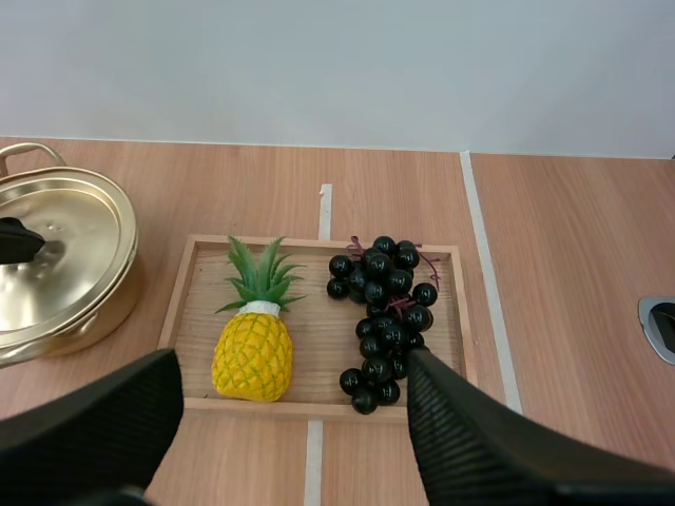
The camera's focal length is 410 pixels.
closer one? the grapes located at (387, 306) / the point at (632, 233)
the grapes located at (387, 306)

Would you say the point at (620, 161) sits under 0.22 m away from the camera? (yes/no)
no

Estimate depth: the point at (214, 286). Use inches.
around 15.0 in

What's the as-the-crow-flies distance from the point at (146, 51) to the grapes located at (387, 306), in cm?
around 33.2 cm

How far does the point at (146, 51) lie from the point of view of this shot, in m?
around 0.388 m

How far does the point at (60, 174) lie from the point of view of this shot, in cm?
around 35.8 cm

